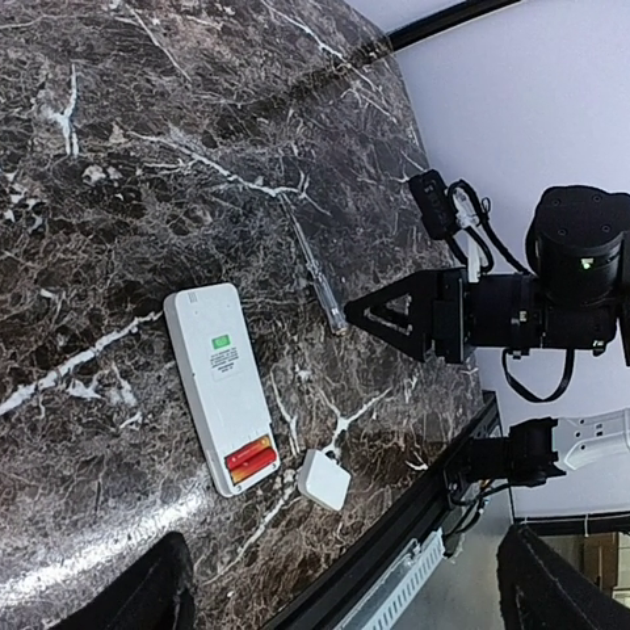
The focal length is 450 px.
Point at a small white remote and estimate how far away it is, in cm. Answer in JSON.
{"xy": [206, 322], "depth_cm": 27.7}
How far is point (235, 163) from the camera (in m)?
0.349
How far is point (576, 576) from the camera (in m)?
0.065
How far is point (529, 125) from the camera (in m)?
0.708
